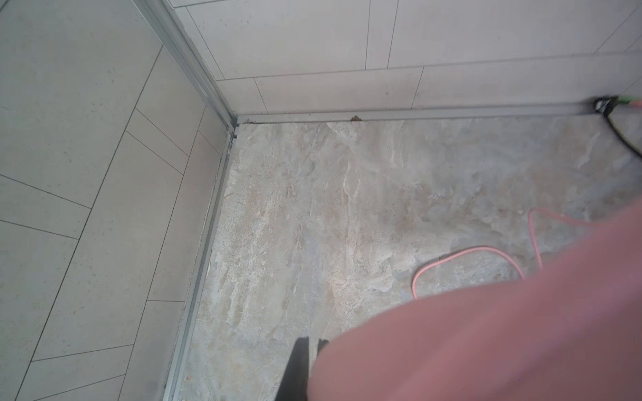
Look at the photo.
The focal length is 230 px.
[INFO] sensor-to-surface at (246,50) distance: 41.2 cm
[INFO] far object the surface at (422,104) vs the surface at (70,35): the surface at (422,104)
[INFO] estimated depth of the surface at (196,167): 46.1 cm
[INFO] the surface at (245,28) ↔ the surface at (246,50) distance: 3.6 cm
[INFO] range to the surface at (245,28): 38.1 cm
